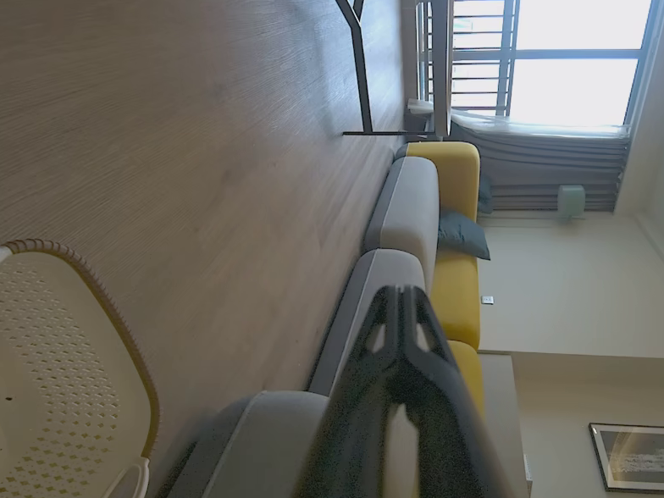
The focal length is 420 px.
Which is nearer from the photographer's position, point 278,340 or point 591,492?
point 278,340

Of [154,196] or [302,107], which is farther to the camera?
[302,107]

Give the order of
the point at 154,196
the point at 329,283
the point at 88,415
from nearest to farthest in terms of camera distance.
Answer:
the point at 88,415
the point at 154,196
the point at 329,283

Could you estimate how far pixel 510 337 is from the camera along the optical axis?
97.32 inches

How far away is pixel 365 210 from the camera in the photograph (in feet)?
7.07

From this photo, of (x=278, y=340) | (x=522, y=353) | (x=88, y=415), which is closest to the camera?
(x=88, y=415)

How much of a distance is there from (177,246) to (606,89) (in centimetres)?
365.4

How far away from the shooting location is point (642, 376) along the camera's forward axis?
2244mm

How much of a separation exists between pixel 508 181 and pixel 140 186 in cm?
339.6

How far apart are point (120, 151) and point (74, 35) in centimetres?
16.1

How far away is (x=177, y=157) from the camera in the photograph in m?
0.81

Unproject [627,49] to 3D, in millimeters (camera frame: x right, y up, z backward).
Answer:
(2327, 1608, -2874)

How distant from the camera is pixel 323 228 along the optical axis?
1577 mm

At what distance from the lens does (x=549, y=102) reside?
3.27m

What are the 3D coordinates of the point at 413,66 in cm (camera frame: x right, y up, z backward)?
(65.5, 149.4, -328.8)

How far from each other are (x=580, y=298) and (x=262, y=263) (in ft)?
8.02

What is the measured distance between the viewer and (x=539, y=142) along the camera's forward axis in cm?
326.2

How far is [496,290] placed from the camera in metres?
2.84

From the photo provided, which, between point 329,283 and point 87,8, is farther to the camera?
point 329,283

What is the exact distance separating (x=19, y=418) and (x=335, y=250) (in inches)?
48.93

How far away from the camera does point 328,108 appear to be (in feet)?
5.21

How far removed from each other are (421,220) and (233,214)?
4.345ft

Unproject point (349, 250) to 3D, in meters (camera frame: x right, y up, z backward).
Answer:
(0.079, -0.004, -1.893)
